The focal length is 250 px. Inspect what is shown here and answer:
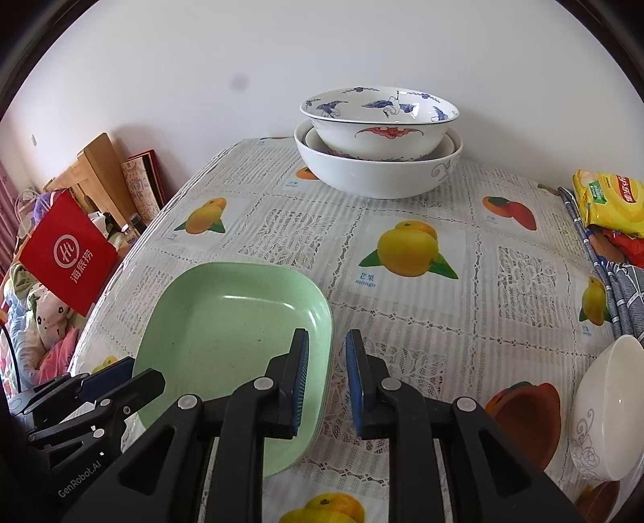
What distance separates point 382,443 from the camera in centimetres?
13.2

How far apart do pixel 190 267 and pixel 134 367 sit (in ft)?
0.428

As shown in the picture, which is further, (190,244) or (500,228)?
(190,244)

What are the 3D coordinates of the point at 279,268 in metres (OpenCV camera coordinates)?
(-0.033, -0.004, 0.169)

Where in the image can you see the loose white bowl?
(608, 406)

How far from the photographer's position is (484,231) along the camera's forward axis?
225mm

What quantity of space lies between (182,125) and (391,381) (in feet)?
2.054

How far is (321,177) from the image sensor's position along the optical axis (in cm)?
24.8

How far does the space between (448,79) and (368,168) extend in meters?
0.242

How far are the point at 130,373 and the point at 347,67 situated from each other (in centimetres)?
45.1

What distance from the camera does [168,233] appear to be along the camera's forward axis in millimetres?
278

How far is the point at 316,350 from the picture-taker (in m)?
0.157

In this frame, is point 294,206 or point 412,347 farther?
point 294,206

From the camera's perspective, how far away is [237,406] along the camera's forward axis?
0.065 m

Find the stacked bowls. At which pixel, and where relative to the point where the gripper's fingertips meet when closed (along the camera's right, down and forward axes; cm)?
(378, 140), offset (4.5, -15.8, 6.9)

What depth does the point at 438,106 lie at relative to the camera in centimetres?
23.4

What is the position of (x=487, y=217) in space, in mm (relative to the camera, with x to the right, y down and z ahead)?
(184, -65, 237)

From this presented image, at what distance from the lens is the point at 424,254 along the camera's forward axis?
0.693ft

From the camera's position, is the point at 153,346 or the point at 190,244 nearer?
the point at 153,346
